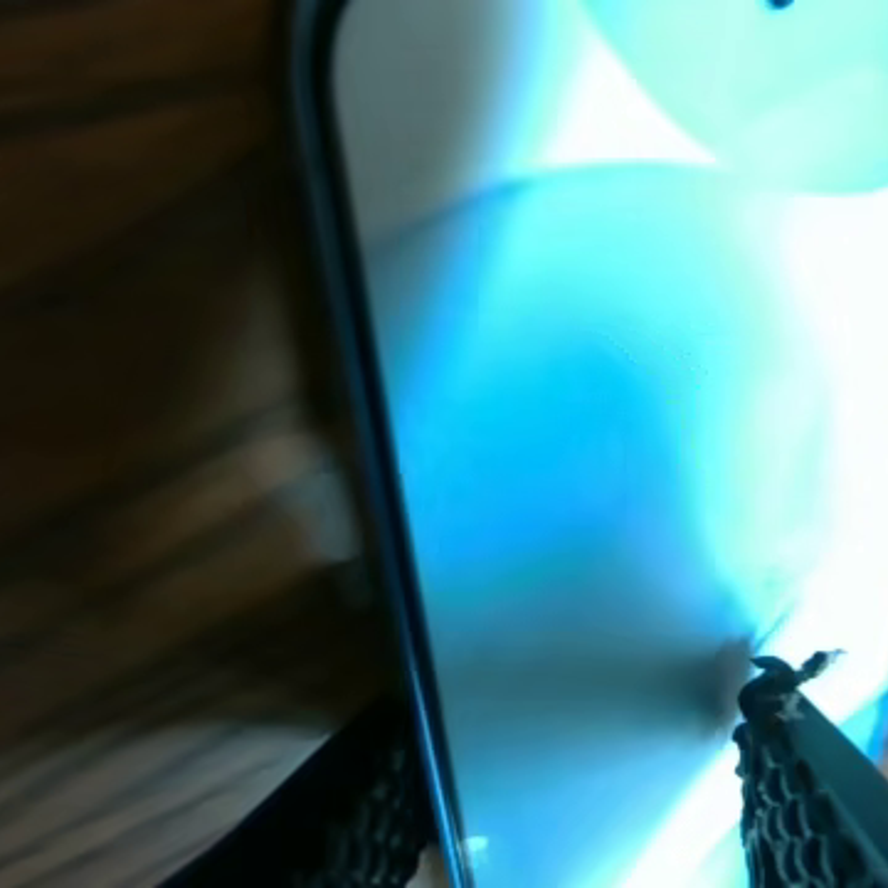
In the end effector's own frame, reaching the phone takes a move of 1.0 cm right, 6.1 cm up and 0.2 cm forward.
